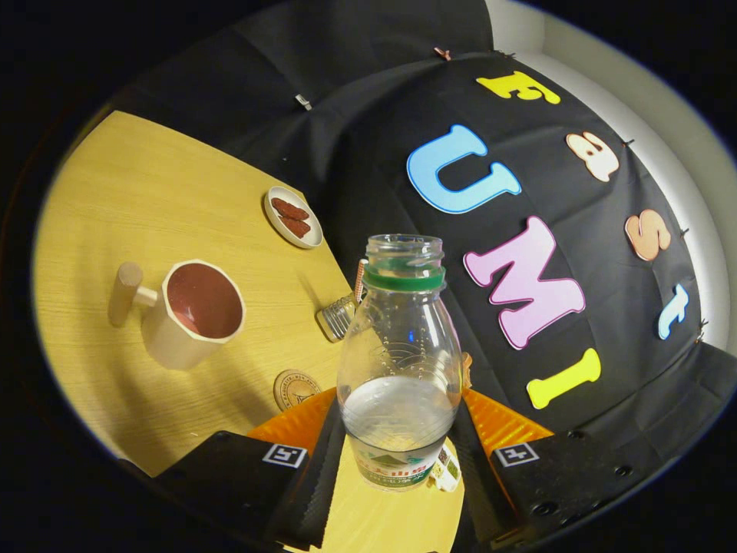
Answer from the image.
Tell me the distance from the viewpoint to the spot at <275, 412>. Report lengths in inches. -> approx. 9.6 in
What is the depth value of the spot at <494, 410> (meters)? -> approx. 0.093 m
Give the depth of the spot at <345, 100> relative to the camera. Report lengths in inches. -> approx. 31.1 in
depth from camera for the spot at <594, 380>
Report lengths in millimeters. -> approx. 520 mm
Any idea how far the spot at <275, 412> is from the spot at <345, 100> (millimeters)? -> approx. 1147 mm
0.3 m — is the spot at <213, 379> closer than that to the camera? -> yep
